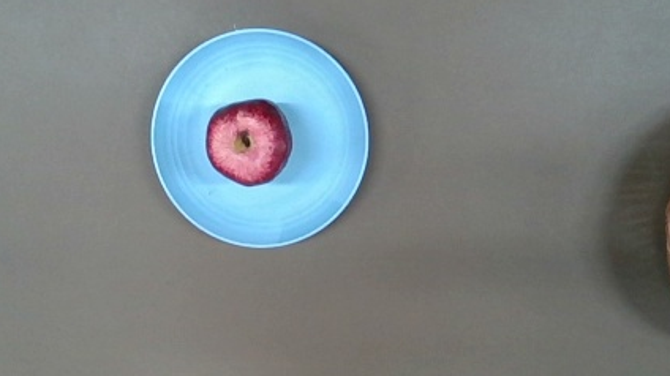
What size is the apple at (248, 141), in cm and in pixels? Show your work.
Actual span: about 6.8 cm
Edge pixels: (240, 101), (257, 184)
Span in pixels = sqrt((257 - 240)^2 + (184 - 101)^2) = 85 px
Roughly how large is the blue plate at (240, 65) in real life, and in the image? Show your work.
Actual span: about 19.9 cm
Edge pixels: (259, 29), (259, 247)
Span in pixels = 247 - 29 = 218 px
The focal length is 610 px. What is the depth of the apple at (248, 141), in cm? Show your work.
Depth = focal length * actual span / span in pixels = 610 * 6.8 / 85 = 48.8 cm
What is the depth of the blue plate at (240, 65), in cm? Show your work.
Depth = focal length * actual span / span in pixels = 610 * 19.9 / 218 = 55.7 cm
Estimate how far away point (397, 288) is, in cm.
61.0
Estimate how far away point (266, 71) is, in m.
0.562
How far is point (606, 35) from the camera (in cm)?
55.3
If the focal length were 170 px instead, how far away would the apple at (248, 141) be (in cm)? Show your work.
Depth = focal length * actual span / span in pixels = 170 * 6.8 / 85 = 13.6 cm
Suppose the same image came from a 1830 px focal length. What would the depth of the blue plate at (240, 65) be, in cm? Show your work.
Depth = focal length * actual span / span in pixels = 1830 * 19.9 / 218 = 167.1 cm
